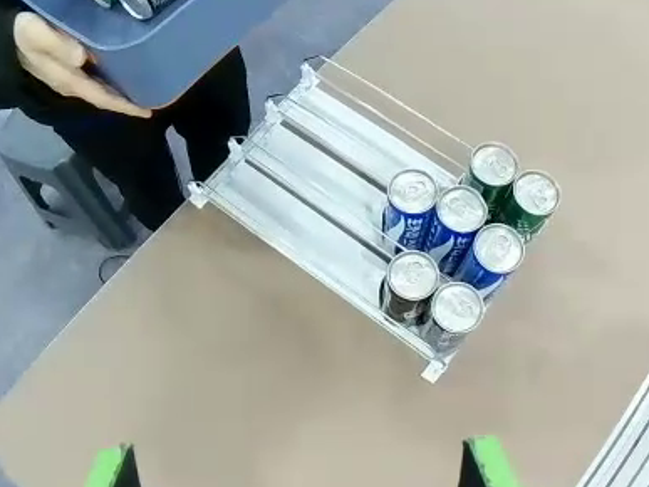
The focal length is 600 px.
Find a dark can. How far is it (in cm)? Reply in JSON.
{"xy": [411, 277], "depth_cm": 58.6}
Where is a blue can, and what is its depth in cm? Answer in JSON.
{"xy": [411, 188], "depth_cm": 60.0}
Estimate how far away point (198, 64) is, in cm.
51.5
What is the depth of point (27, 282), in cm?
170.5
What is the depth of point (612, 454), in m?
0.748
